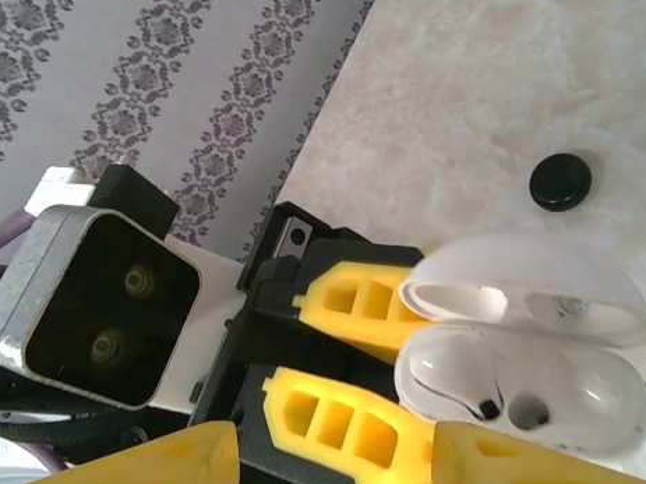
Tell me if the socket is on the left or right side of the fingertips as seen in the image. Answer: Right
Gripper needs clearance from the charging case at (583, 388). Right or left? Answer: Left
